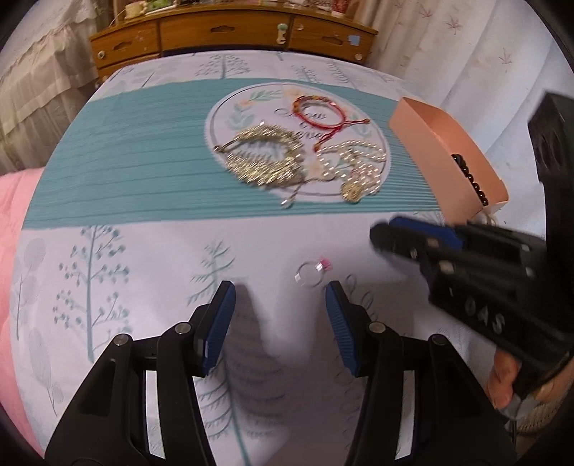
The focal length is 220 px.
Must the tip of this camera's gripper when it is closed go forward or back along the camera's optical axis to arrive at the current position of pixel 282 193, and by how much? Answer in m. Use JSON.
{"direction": "forward", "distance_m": 0.040}

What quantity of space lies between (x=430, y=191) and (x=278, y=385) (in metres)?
0.238

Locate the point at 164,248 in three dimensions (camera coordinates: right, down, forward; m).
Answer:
(-0.080, 0.016, 0.136)

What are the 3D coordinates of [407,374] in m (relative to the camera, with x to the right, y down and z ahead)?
(0.092, 0.109, 0.115)

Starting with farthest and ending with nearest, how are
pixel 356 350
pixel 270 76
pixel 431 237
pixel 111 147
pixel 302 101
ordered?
1. pixel 270 76
2. pixel 302 101
3. pixel 111 147
4. pixel 431 237
5. pixel 356 350

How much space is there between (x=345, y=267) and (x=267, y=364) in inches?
3.28

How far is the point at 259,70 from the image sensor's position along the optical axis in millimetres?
280

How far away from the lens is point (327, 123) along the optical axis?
0.744 ft

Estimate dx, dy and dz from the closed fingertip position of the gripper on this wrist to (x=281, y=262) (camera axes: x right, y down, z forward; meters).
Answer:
(0.000, -0.010, 0.014)

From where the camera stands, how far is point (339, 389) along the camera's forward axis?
0.108m

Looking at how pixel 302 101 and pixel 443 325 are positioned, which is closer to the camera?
pixel 443 325

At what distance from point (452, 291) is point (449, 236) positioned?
0.074 meters

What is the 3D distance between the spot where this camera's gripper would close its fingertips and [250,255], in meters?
0.029

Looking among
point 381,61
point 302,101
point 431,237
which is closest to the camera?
point 431,237

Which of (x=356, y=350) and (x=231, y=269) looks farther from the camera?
(x=231, y=269)

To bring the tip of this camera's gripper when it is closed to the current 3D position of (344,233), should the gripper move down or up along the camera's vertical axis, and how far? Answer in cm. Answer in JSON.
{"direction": "up", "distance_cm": 2.9}

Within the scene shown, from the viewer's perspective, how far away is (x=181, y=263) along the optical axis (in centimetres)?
13.4

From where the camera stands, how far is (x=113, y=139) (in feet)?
0.586

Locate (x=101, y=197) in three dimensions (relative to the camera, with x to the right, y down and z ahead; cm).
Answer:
(-15.9, -2.5, 14.5)

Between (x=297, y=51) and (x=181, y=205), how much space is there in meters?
0.857

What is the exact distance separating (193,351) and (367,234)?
0.146m

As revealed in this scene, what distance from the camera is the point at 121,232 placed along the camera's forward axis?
135 mm

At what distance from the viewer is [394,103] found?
302mm

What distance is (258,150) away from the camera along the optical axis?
0.625 feet

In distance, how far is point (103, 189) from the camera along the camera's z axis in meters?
0.149

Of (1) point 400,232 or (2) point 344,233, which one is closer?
(1) point 400,232

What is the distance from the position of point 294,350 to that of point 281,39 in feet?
3.037
